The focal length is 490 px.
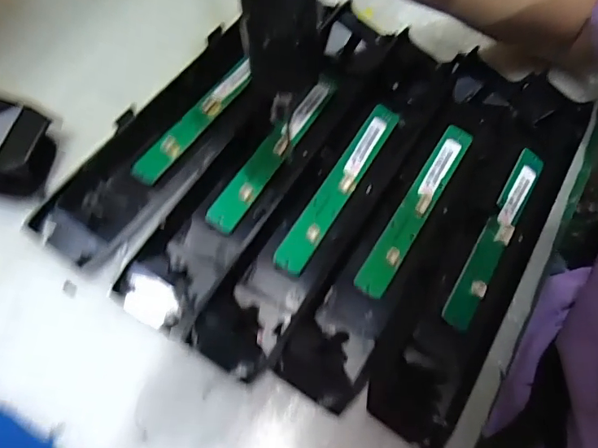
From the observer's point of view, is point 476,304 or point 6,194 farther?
point 6,194

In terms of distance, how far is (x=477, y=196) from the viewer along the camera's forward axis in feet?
1.06

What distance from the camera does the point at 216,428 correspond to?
0.895ft

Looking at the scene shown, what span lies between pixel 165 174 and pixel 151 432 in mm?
158

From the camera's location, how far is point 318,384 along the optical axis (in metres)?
0.28

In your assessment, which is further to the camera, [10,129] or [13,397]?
[10,129]

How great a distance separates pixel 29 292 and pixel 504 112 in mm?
336

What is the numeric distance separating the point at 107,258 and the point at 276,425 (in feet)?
0.46

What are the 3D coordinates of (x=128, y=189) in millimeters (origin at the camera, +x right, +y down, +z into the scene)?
(-110, -23, 323)

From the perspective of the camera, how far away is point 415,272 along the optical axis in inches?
11.92

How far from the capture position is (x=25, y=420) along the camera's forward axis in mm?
275

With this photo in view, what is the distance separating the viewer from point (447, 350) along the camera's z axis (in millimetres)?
283

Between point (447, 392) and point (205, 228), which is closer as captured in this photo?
point (447, 392)

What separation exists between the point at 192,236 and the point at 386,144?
0.488ft

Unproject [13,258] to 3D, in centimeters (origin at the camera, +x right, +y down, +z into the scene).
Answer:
(-17.3, 2.1, 30.8)

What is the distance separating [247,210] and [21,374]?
6.22 inches

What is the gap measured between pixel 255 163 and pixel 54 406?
181mm

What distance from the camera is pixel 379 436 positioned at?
271mm

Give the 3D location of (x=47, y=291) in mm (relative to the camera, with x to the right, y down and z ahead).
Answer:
(-150, 40, 303)

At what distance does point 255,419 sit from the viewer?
0.27m

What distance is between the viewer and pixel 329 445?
0.882 feet
